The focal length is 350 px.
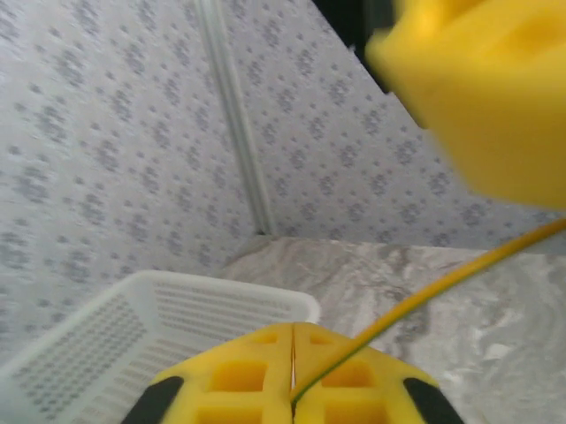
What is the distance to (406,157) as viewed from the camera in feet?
2.168

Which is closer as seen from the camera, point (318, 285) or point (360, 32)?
point (360, 32)

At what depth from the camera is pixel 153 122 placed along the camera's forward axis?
61.0 cm

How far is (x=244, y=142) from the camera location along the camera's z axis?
0.795 m

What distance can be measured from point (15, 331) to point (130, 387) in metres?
0.161

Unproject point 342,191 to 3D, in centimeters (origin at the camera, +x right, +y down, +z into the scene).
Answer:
(12.0, -4.6, 75.7)

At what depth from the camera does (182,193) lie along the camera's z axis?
67.3 cm

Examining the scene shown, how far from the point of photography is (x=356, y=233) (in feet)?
2.593

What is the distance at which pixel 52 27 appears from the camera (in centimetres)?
46.5

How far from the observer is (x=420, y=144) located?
2.094 feet

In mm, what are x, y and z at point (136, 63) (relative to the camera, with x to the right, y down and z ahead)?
(-253, -251, 577)

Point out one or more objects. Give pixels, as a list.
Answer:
- yellow cable (442,283)

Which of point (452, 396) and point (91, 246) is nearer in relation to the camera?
point (452, 396)

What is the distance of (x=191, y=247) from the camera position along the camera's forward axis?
695 millimetres

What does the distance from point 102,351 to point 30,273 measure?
5.85 inches

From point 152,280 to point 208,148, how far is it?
1.005 feet

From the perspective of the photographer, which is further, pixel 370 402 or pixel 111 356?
pixel 111 356

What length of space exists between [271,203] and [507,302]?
1.767 feet
